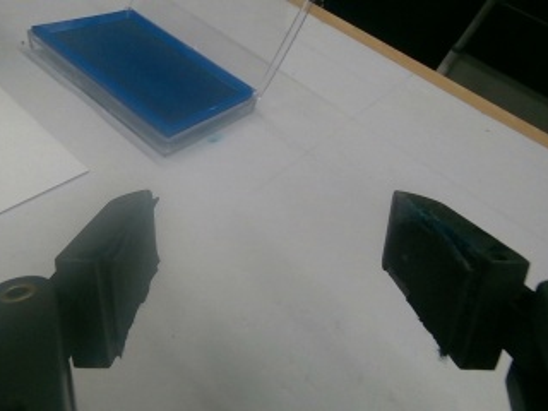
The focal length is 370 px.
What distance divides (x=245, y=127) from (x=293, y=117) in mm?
45

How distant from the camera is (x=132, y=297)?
81 mm

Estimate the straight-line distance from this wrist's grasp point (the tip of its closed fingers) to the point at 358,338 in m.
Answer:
0.090

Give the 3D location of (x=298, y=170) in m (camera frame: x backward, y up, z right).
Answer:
(-0.241, 0.023, 0.015)

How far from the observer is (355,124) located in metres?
0.302

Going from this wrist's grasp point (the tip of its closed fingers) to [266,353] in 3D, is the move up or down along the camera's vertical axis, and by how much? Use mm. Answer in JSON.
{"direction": "down", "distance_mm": 53}

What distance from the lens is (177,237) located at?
0.178 metres

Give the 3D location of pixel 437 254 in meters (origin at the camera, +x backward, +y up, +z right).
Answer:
(-0.084, -0.011, 0.035)

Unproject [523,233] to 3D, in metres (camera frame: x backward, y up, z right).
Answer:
(-0.269, -0.019, 0.170)

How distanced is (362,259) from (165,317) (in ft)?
0.361

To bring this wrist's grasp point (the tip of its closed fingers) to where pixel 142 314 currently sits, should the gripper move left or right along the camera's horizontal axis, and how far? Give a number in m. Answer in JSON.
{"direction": "left", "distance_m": 0.052}

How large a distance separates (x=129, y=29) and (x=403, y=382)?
0.283 metres

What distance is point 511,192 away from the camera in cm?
30.1

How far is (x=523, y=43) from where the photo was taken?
142.1 cm

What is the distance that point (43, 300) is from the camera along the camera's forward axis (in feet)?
0.201

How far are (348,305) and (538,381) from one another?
12.0 centimetres

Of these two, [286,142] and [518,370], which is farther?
[286,142]

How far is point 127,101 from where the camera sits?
21.3cm

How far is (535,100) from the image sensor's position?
4.806ft

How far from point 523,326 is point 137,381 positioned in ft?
0.394

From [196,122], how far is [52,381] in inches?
7.39

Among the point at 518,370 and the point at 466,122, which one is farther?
the point at 466,122

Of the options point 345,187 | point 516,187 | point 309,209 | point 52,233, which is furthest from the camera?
point 516,187

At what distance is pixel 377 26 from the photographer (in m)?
1.713

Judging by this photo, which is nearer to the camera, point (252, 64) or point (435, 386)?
point (435, 386)

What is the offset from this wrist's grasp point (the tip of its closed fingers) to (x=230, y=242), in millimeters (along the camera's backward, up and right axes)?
(-74, -10, -21)

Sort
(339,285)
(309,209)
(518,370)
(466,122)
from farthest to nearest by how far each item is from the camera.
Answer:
(466,122), (309,209), (339,285), (518,370)
